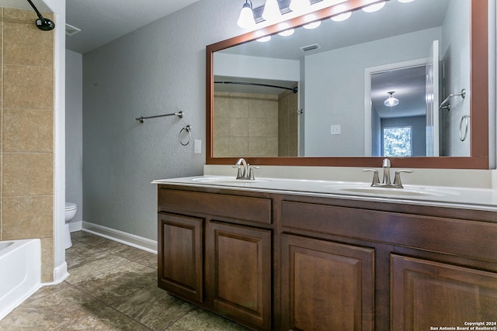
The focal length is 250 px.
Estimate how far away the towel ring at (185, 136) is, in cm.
223.6
